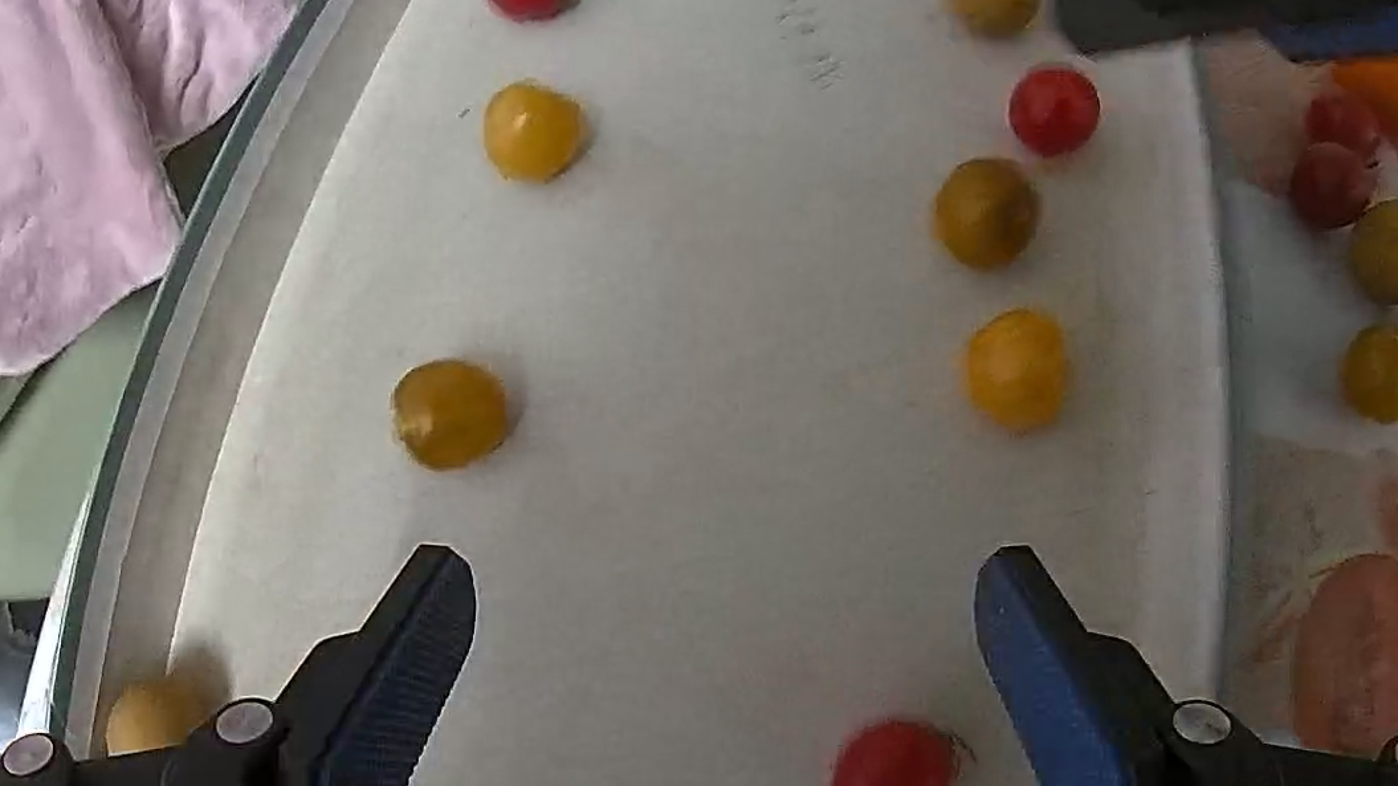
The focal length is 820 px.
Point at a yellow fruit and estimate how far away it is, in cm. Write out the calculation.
Location: (447, 406)
Opposite edges: (444, 361), (457, 466)
Size in the image = sqrt((457 - 444)**2 + (466 - 361)**2) = 106 px
True size ~ 2.0 cm
Depth = focal length * true size / size in the image = 820 * 2.0 / 106 = 15.5 cm
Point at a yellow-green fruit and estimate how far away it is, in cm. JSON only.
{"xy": [1396, 244], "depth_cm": 14.6}
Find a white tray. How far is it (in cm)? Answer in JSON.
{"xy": [733, 520], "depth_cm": 15.1}
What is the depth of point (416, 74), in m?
0.199
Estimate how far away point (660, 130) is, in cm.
18.4
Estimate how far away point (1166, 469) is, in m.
0.145
